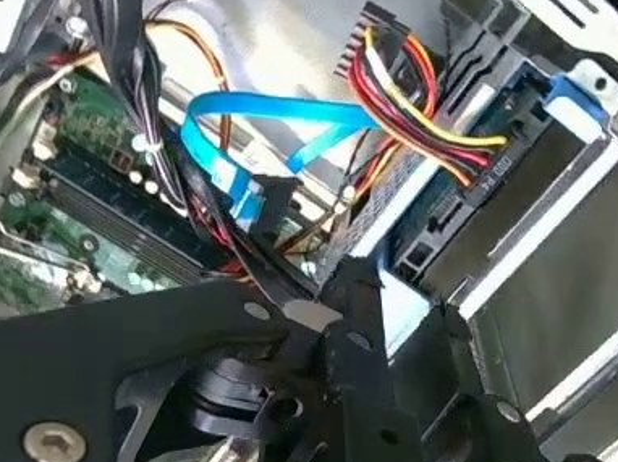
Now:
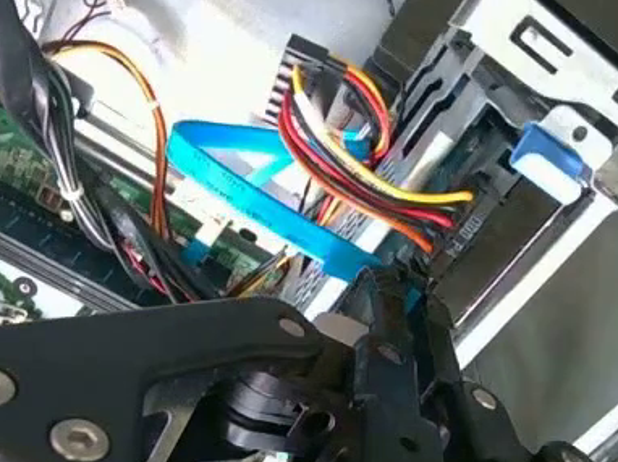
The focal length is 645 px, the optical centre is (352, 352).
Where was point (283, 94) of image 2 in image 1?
[355, 50]
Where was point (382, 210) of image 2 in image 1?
[434, 150]
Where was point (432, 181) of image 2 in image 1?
[473, 130]
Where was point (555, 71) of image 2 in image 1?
[584, 26]
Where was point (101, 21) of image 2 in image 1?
[179, 5]
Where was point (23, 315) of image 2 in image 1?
[84, 270]
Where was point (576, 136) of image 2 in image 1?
[598, 86]
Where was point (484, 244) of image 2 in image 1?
[514, 181]
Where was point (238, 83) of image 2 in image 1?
[295, 65]
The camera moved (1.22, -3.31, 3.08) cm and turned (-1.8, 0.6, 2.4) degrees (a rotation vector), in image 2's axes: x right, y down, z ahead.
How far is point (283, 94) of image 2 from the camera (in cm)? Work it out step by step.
In image 1: (355, 50)
Lens distortion: small
With the camera's turn undone = (355, 50) rotated by (1.8, -0.6, -2.4) degrees = (335, 25)
Shift in y = 25 − 94 = -69 px
Pixels from centre = 25 − 352 = -327 px
Depth = (focal length × move down − pixels from centre × move ahead) ÷ shift = (645 × (-3.31) − (-327) × 3.08) ÷ (-69) = (-2134.95 − (-1007.16)) ÷ (-69) = -1127.79 ÷ (-69) = 16.3 cm
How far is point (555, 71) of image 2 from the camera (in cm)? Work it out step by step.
In image 1: (584, 26)
Lens distortion: small
With the camera's turn undone = (584, 26) rotated by (1.8, -0.6, -2.4) degrees = (566, -8)
Shift in y = -8 − 71 = -79 px
Pixels from centre = -8 − 352 = -360 px
Depth = (focal length × move down − pixels from centre × move ahead) ÷ shift = (645 × (-3.31) − (-360) × 3.08) ÷ (-79) = (-2134.95 − (-1108.8)) ÷ (-79) = -1026.15 ÷ (-79) = 13.0 cm
